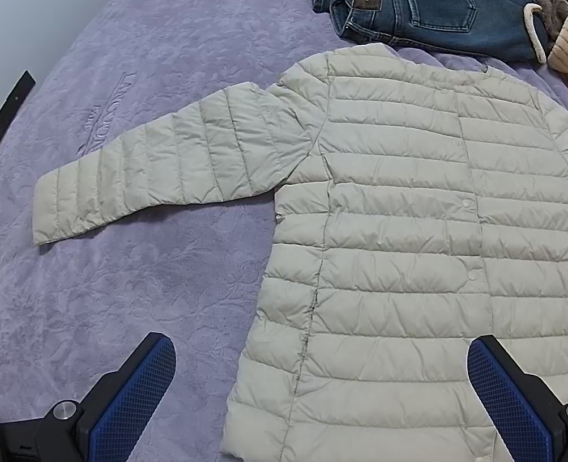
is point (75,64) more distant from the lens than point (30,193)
Yep
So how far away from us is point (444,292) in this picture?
304 millimetres
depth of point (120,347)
348 millimetres
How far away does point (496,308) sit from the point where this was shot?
290 millimetres
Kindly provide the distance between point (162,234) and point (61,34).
1235 millimetres
